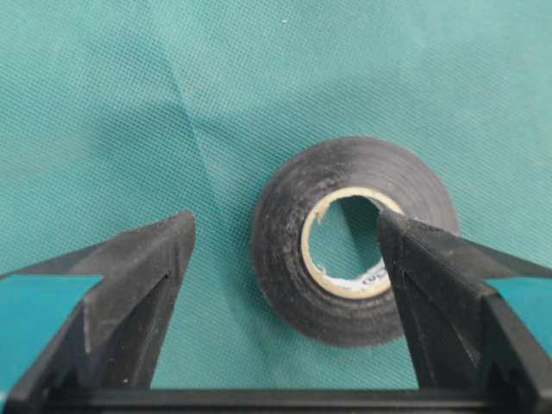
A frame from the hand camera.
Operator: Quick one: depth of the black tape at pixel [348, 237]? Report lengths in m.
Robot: 0.198m or so.
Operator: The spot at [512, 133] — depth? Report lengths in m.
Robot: Maybe 0.200m.
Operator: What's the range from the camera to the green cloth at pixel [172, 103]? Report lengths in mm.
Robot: That's 194mm.
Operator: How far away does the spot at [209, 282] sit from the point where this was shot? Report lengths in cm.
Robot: Its depth is about 19.7cm.
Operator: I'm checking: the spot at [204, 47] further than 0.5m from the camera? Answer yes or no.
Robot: No
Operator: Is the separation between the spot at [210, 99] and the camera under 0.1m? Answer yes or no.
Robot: No
